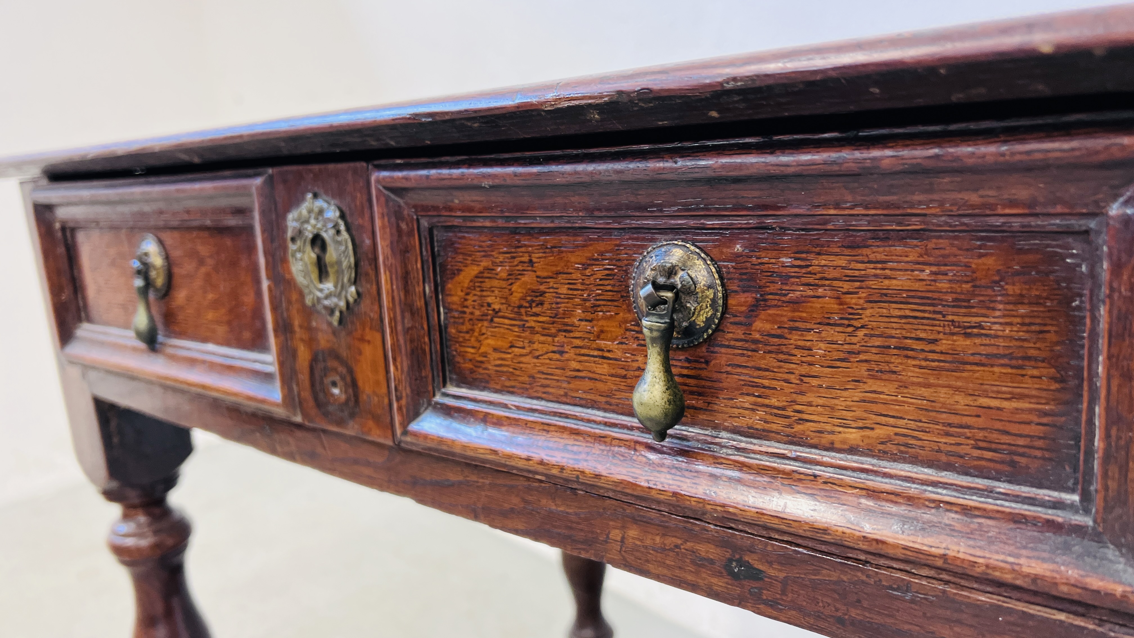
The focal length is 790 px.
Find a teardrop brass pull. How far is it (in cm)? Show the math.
Location: (671, 324)
Opposite edges: (653, 437), (685, 242)
Apparent size = √((685 − 653)² + (437 − 242)²) = 198 px
Real size ≈ 6.8 cm
Distance = focal length × real size / apparent size = 790 × 6.8 / 198 = 27.1 cm
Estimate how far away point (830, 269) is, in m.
0.252
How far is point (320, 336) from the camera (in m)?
0.379
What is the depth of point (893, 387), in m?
0.248
